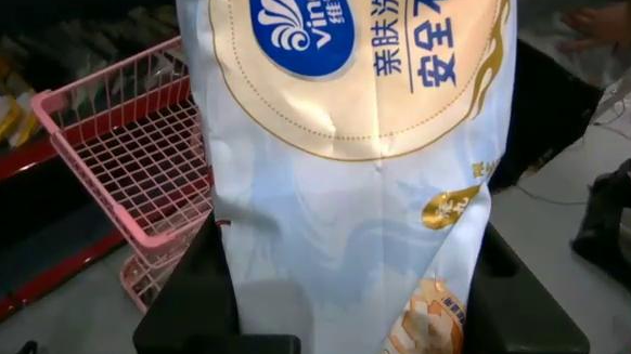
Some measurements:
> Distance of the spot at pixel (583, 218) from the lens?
1.63 meters
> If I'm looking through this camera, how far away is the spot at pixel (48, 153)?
0.70 meters
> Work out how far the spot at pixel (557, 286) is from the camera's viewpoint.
1.39 meters
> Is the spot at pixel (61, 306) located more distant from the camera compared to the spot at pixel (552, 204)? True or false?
False
